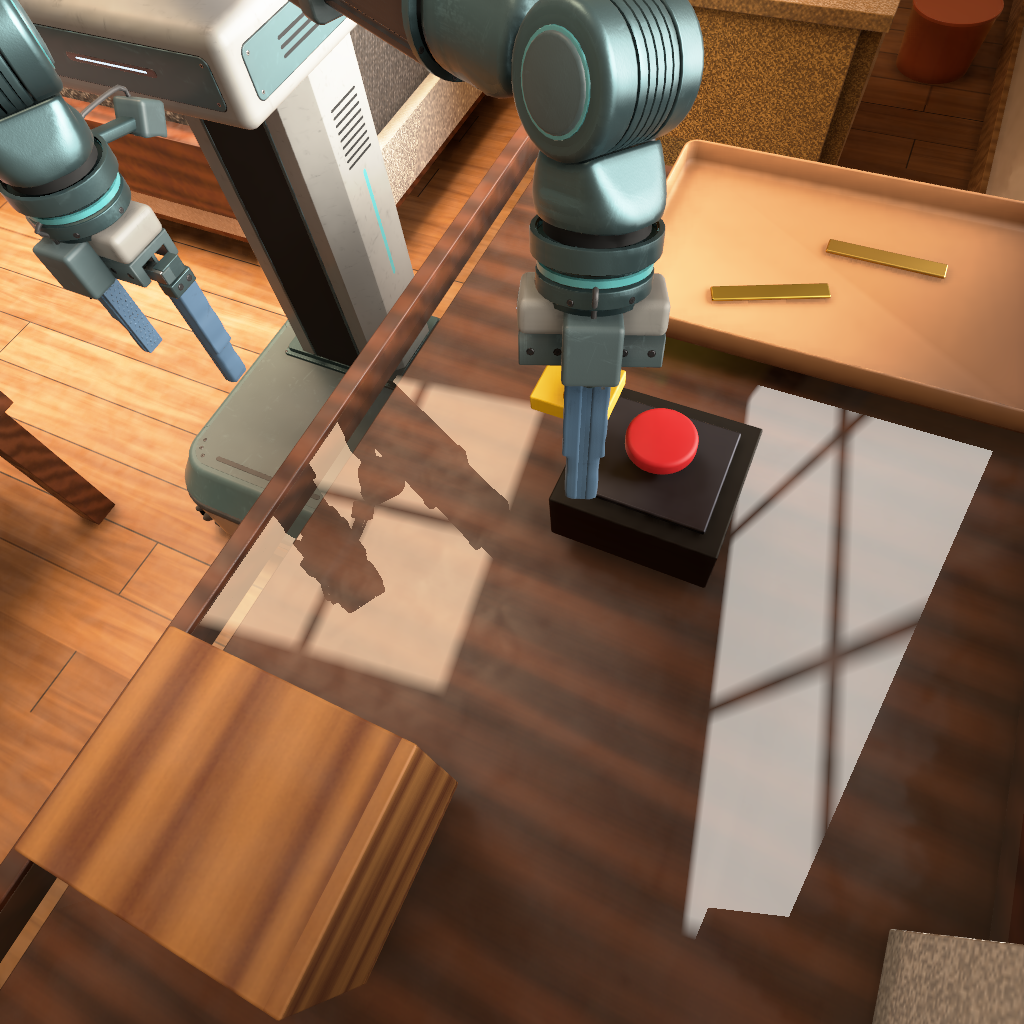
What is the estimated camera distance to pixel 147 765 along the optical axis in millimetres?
395

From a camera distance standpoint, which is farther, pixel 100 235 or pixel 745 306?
pixel 745 306

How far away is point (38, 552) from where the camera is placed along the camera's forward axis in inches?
63.28

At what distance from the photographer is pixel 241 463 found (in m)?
1.358

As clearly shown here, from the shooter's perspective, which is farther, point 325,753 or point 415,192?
point 415,192

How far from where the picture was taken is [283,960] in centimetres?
34.3

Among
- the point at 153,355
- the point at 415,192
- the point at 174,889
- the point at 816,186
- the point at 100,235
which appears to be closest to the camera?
the point at 174,889

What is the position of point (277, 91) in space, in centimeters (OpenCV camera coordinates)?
(-22.1, -39.7, 65.5)

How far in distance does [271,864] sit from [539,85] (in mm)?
399

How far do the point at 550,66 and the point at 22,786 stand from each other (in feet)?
5.278

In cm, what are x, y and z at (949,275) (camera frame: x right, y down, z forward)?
(45.3, -24.5, 71.8)

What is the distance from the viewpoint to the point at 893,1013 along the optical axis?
0.430 m

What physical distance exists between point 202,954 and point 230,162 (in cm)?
107.4

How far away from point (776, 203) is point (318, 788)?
767 millimetres

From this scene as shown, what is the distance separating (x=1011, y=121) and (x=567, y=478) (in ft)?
6.592

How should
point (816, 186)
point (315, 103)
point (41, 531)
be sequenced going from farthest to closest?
point (41, 531) > point (315, 103) > point (816, 186)

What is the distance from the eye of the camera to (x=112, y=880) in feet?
1.206

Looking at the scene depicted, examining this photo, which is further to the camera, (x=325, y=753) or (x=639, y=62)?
(x=325, y=753)

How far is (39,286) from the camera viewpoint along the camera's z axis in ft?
6.738

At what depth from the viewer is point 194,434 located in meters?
1.736

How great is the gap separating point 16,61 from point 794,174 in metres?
0.745

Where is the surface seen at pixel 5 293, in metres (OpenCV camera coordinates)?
(-1.497, -0.646, 2.052)

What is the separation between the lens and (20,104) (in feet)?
1.260
